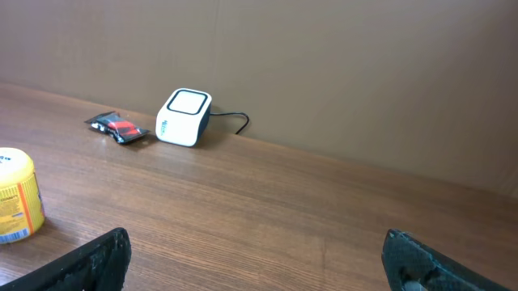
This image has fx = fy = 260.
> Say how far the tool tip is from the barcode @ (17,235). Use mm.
321
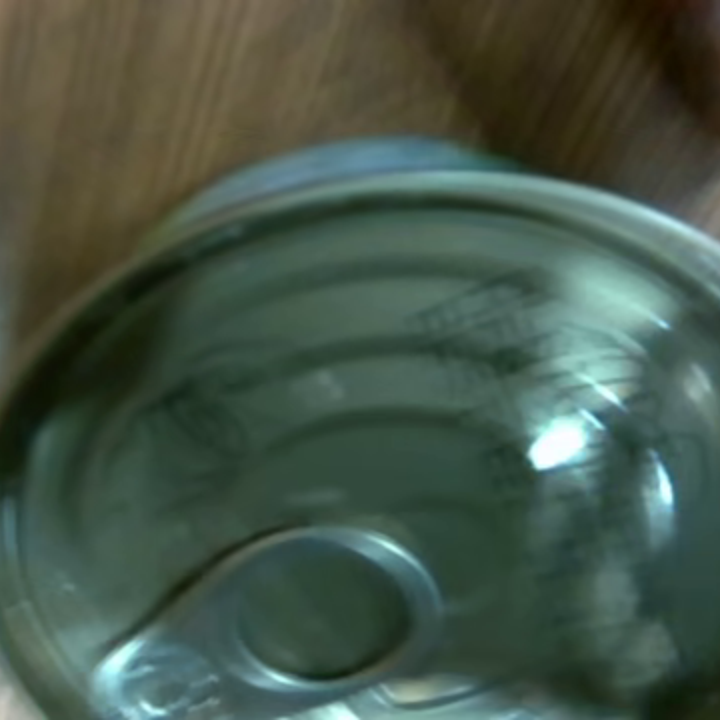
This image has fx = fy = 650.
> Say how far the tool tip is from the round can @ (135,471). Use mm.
27
